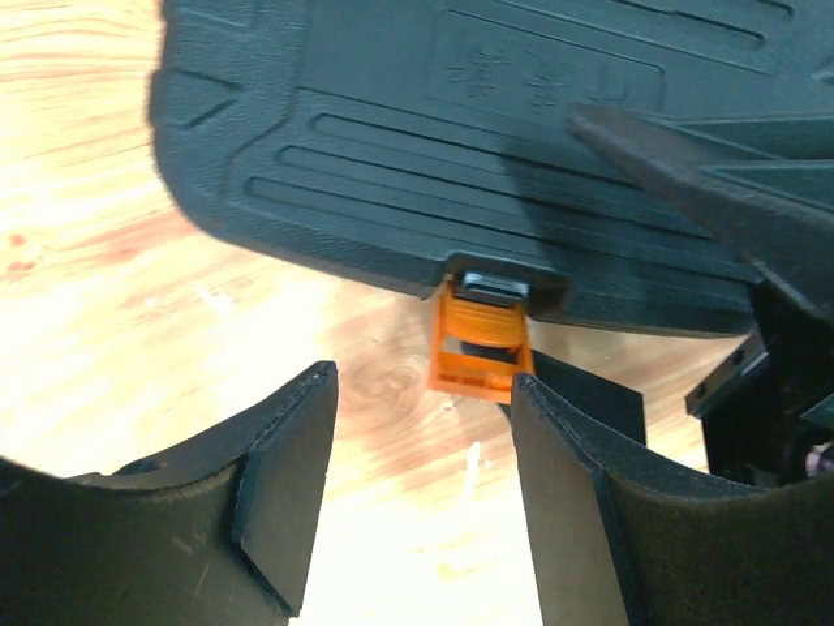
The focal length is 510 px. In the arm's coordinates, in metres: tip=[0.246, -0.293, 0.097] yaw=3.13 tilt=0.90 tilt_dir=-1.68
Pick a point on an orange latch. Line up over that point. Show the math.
Orange latch: at (471, 322)
Spot straight below the gripper: (403, 361)
Gap right in the picture: about 0.021 m
Gap up in the picture: about 0.017 m
Picture right, in the arm's axes = (cos(yaw), sin(yaw)) = (cos(3.13), sin(3.13)) = (-1.000, 0.012)
Picture up, in the arm's axes = (-sin(yaw), cos(yaw)) = (-0.012, -1.000)
Move = gap right * picture right + gap up * picture up = 0.021 * (-1.000, 0.012) + 0.017 * (-0.012, -1.000) = (-0.021, -0.017) m
New position = tip + move = (0.246, -0.293) + (-0.021, -0.017) = (0.225, -0.310) m
Distance to move = sqrt((-0.021)^2 + (-0.017)^2) = 0.027 m
Already lined up (within 0.02 m)? 0.027 >= 0.02, so no
